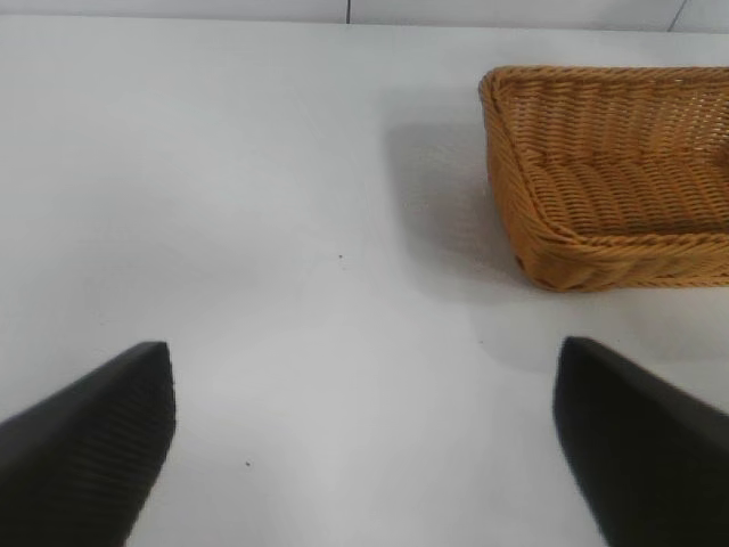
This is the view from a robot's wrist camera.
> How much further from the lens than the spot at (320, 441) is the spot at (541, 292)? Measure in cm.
The spot at (541, 292) is farther by 8.7 cm.
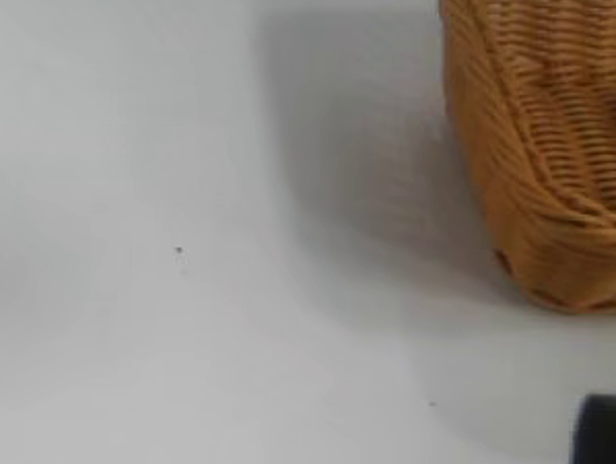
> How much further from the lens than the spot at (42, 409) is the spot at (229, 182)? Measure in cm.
The spot at (229, 182) is farther by 8.8 cm.
